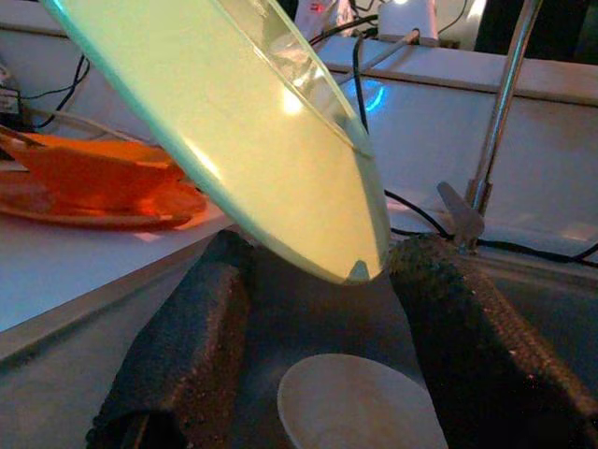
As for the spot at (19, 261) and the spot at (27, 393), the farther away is the spot at (19, 261).
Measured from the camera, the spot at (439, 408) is 74 mm away.
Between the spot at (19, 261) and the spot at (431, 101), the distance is 456 mm.
